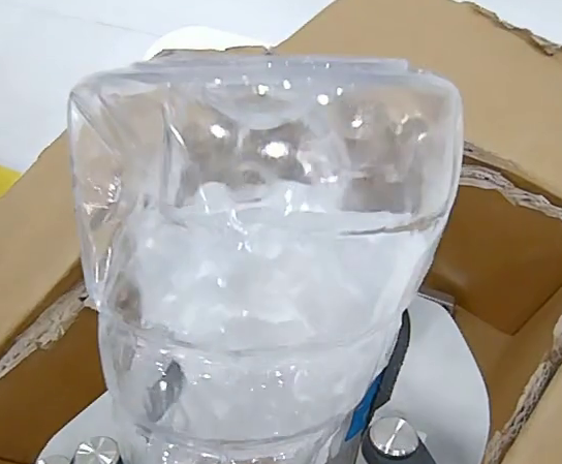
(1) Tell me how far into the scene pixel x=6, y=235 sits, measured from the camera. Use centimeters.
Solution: Around 31.1 cm.
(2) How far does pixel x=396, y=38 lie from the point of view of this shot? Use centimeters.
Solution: Roughly 33.9 cm from the viewpoint.
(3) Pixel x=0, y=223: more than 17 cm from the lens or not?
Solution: Yes.
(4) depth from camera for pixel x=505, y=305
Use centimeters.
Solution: The depth is 35.4 cm.
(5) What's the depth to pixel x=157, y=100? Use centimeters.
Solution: Close to 8.4 cm.
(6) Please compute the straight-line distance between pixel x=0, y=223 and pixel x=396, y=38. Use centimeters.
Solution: Best guess: 28.1 cm.
